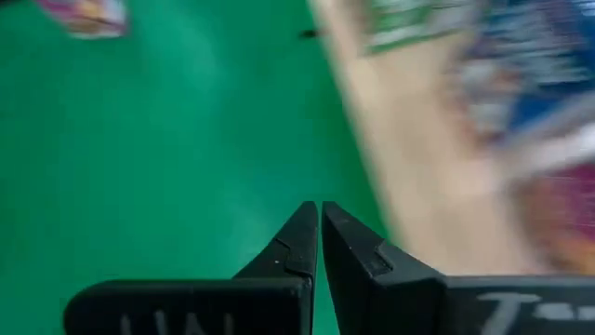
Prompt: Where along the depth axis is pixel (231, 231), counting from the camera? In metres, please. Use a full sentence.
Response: Looking through the camera, pixel (231, 231) is about 0.380 metres away.

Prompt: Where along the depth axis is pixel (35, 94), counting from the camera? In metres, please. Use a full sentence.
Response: Looking through the camera, pixel (35, 94) is about 0.453 metres away.

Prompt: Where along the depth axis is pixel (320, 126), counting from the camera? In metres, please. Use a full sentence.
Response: Looking through the camera, pixel (320, 126) is about 0.411 metres away.

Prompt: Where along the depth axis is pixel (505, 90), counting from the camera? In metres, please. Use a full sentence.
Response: Looking through the camera, pixel (505, 90) is about 0.180 metres away.

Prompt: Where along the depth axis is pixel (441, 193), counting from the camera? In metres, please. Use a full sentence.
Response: Looking through the camera, pixel (441, 193) is about 0.234 metres away.

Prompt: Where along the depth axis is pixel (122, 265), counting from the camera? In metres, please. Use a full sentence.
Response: Looking through the camera, pixel (122, 265) is about 0.376 metres away.

